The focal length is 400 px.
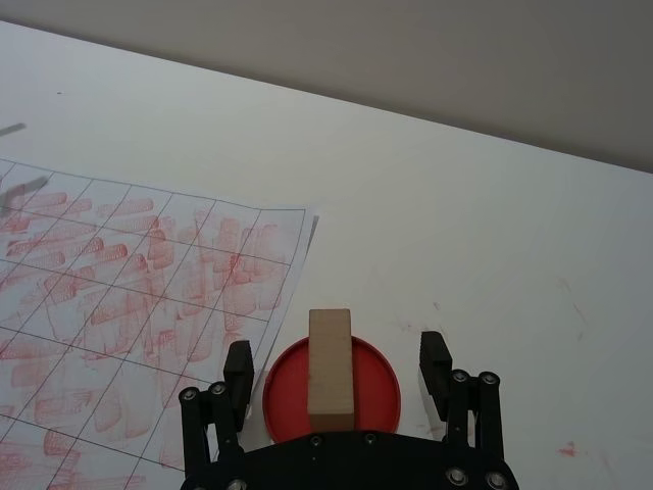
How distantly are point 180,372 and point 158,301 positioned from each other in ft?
0.155

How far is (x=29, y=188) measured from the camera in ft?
0.946

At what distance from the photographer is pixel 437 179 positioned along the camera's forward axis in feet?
0.901

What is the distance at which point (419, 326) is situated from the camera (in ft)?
0.723

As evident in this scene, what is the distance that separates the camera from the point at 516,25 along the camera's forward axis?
0.820 feet

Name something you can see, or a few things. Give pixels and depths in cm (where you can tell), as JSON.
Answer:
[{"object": "stamp", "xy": [330, 366]}, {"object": "table", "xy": [566, 449], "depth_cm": 18.6}]

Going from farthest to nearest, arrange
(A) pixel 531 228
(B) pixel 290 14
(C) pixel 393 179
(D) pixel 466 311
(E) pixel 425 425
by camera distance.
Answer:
(B) pixel 290 14, (C) pixel 393 179, (A) pixel 531 228, (D) pixel 466 311, (E) pixel 425 425

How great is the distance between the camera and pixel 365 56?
1.015ft

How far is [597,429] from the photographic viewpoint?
19.0cm

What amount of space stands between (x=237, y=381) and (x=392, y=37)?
25.7cm

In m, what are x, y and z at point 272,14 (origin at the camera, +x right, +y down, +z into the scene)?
(-0.043, -0.183, 0.317)

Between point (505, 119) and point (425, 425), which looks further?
point (505, 119)

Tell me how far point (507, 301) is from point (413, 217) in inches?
2.96

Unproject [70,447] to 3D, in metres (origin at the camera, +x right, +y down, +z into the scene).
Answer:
(-0.121, 0.095, 0.187)

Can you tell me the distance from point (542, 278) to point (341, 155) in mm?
154

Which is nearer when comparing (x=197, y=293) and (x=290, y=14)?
(x=197, y=293)

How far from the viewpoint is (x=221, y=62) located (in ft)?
1.218

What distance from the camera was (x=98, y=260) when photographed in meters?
0.250
